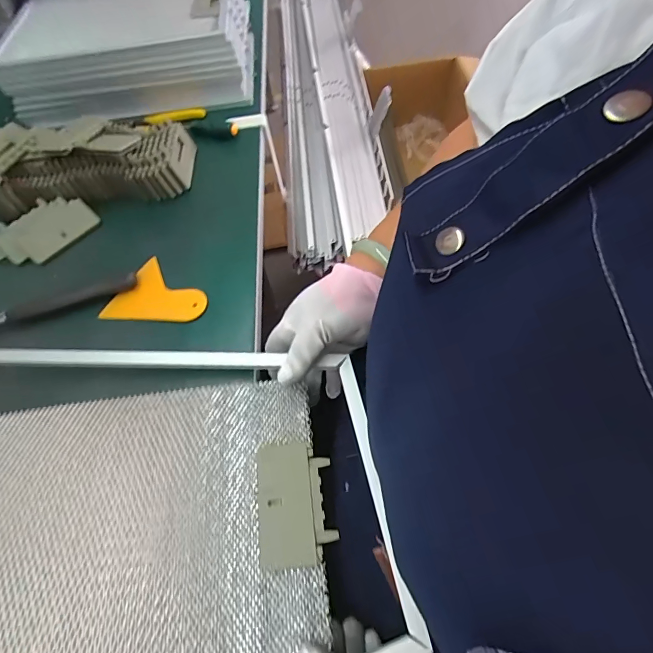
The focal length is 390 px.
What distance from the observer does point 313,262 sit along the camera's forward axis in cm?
62.3

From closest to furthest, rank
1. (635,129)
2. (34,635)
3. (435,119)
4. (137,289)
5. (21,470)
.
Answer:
(635,129) → (34,635) → (21,470) → (137,289) → (435,119)

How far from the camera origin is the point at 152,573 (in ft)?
0.939

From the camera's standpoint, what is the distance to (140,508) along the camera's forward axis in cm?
30.7

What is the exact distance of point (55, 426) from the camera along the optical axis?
1.114 ft

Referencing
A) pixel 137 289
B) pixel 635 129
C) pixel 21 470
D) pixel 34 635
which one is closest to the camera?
pixel 635 129

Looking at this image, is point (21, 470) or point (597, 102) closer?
point (597, 102)

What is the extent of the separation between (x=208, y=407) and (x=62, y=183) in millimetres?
346

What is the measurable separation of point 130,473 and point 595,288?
0.339 meters

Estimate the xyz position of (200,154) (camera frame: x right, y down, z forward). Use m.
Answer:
(-0.173, -0.235, 0.525)

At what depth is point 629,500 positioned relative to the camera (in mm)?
132

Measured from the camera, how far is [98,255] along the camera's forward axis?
17.76 inches

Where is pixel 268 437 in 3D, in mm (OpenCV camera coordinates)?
(-49, 93, 336)

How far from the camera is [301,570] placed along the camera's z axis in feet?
0.943

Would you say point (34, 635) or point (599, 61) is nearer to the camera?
point (599, 61)

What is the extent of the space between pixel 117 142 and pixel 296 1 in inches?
35.41

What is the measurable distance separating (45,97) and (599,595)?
748mm

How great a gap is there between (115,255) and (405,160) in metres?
0.811

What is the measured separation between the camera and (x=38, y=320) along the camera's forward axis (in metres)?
0.404

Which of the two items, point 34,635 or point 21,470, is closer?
point 34,635

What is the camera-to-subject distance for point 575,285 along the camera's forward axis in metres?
0.162

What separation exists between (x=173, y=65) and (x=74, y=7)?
0.266m

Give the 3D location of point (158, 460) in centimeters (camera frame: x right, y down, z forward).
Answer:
(-13.9, 10.9, 32.5)
